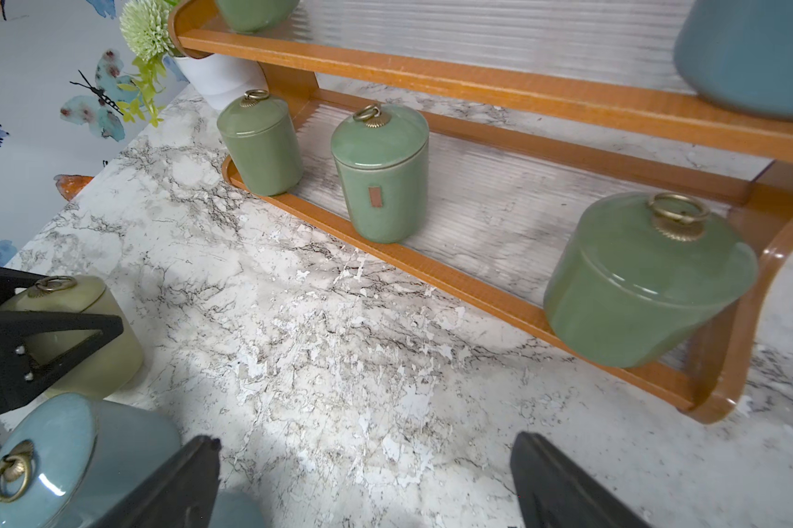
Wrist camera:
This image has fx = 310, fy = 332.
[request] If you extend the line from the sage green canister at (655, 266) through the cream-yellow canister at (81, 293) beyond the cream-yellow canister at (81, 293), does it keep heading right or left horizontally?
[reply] left
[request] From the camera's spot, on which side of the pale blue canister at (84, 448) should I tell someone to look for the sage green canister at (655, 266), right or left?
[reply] right
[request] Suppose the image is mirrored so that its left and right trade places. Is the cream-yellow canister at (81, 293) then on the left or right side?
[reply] right
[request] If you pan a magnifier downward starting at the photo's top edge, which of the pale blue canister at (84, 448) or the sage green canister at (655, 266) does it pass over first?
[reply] the sage green canister
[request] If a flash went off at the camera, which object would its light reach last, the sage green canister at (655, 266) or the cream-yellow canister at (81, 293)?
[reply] the cream-yellow canister
